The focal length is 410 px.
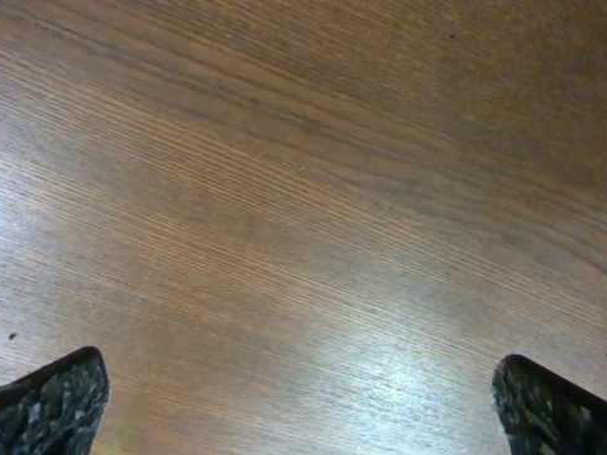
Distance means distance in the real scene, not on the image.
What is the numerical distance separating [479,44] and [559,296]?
0.142 m

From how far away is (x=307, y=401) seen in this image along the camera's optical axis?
251mm

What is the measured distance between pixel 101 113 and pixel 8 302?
0.398 feet

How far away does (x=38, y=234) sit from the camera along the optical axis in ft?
0.675

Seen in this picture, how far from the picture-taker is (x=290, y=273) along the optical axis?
0.706ft

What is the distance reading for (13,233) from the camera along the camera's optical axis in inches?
8.08

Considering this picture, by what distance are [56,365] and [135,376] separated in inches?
7.12

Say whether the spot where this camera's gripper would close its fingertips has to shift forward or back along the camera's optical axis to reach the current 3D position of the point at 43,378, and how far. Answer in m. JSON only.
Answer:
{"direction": "back", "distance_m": 0.020}

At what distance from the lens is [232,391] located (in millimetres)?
247

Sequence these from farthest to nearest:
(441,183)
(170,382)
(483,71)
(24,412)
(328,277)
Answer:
1. (170,382)
2. (328,277)
3. (441,183)
4. (483,71)
5. (24,412)

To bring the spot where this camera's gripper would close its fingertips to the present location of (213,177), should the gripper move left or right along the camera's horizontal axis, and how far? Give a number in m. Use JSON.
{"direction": "left", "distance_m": 0.043}

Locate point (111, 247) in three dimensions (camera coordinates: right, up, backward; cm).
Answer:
(-9.7, -1.0, -20.9)

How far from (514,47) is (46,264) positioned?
245 mm

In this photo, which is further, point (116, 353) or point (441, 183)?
point (116, 353)

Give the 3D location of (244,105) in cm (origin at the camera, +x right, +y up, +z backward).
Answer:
(-2.6, 5.4, -18.1)

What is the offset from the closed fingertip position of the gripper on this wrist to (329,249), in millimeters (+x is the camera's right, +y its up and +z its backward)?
(13, 23, -114)

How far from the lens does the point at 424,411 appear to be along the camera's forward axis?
25.5 cm

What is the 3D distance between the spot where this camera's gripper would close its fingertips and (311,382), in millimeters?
161

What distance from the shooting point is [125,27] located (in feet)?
0.553

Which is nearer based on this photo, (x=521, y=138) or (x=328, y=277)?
(x=521, y=138)

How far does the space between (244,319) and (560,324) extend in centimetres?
17.9

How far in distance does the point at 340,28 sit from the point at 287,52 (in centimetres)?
2.4

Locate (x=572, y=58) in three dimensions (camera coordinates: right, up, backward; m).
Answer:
(0.116, 0.073, -0.173)

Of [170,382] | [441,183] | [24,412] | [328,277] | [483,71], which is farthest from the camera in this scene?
[170,382]

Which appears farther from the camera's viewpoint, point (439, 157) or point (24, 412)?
point (439, 157)

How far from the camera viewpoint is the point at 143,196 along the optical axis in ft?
0.649

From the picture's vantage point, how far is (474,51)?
17.2 centimetres
